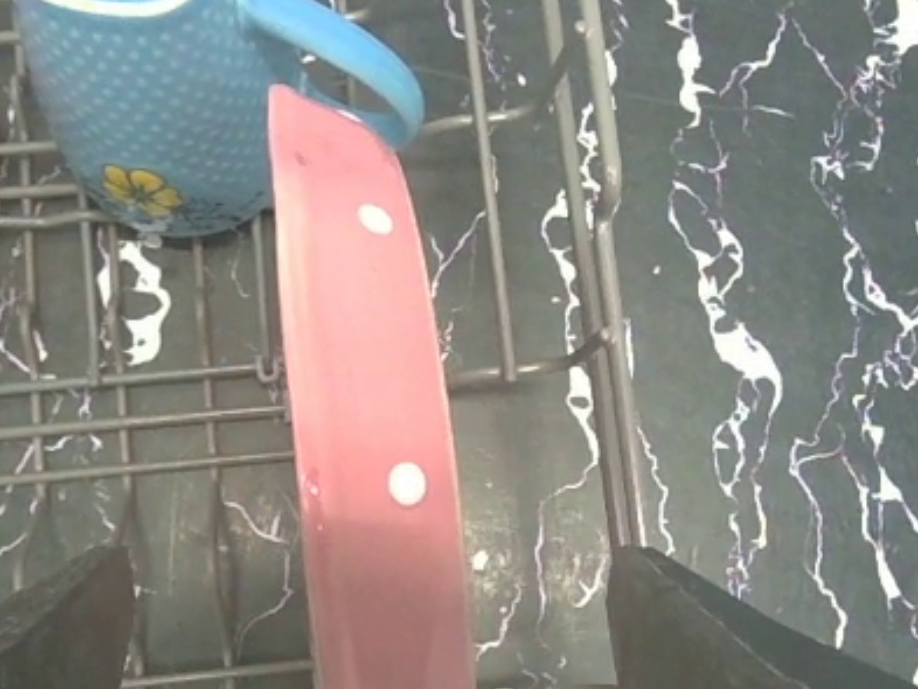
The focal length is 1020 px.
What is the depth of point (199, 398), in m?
0.348
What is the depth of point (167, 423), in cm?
34.3
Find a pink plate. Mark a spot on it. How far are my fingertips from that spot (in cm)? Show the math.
Where the fingertips would meet: at (369, 568), depth: about 14.9 cm
Pink plate: at (363, 356), depth: about 16.0 cm
Ahead = object depth - fingertip depth = 16.0 - 14.9 = 1.1 cm
Right of the fingertips: about -0.1 cm
Down from the fingertips: about -3.2 cm
Total distance = sqrt(ahead^2 + right^2 + down^2) = sqrt(1.1^2 + (-0.1)^2 + (-3.2)^2) = 3.4 cm
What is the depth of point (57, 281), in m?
0.350
